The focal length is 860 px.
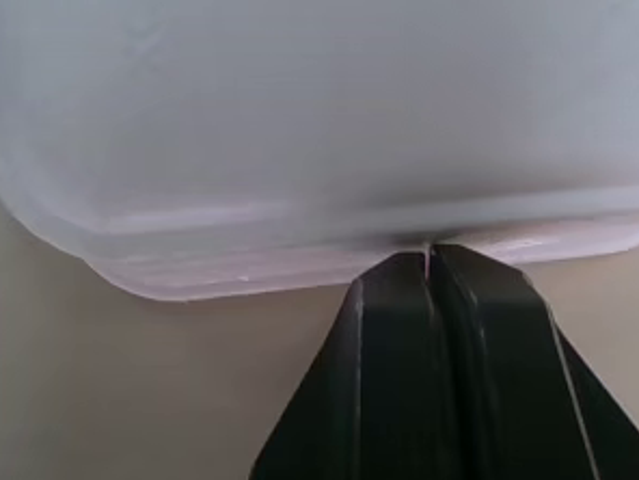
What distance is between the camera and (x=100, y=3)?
0.293ft

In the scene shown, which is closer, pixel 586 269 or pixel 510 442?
pixel 510 442

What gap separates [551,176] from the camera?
0.282 ft

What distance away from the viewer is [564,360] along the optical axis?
66 mm

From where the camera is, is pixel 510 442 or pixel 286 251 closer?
pixel 510 442

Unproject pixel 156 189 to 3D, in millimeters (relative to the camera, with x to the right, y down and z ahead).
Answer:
(-16, -5, 85)

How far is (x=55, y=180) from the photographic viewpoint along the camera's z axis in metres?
0.09

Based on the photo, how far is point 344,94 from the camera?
0.09 meters

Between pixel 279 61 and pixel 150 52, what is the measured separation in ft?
0.04

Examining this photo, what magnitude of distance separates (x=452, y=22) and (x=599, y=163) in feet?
0.07

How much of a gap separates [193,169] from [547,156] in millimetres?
35

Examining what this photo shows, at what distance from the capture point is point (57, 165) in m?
0.09

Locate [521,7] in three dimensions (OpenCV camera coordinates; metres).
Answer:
(0.021, -0.025, 0.089)

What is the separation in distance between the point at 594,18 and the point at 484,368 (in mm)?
45

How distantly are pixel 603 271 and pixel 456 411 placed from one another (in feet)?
0.16

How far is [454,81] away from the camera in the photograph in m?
0.09

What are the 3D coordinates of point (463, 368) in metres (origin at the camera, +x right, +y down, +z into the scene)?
(0.011, 0.010, 0.067)

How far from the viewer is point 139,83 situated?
87 mm

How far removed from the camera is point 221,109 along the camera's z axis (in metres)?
0.09
